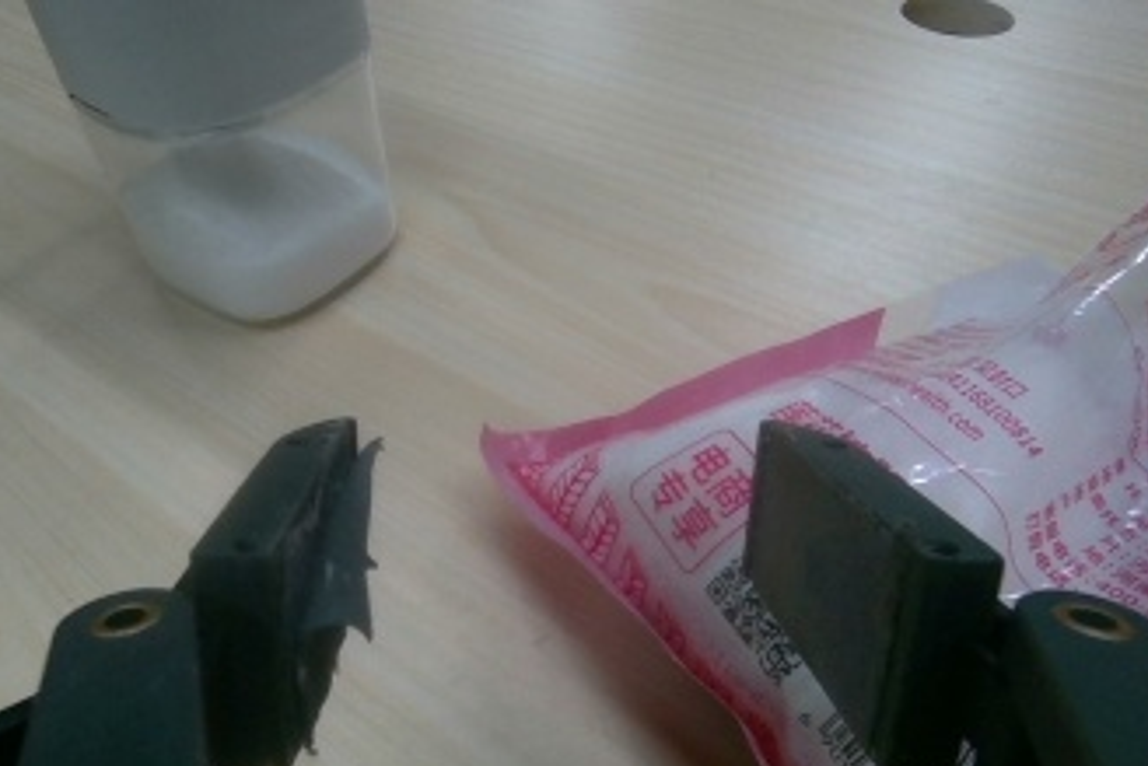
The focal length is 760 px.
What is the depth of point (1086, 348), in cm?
14.1
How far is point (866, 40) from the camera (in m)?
0.35
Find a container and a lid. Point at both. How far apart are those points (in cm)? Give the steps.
Container: at (222, 85), depth ≈ 18.0 cm
Lid: at (173, 64), depth ≈ 17.3 cm
Offset in the image plane ≈ 0.9 cm
Depth offset = 18.0 − 17.3 = 0.7 cm
Total distance = √(offset in the image plane² + depth offset²) = √(0.9² + 0.7²) = 1.1 cm
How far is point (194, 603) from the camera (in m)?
0.07
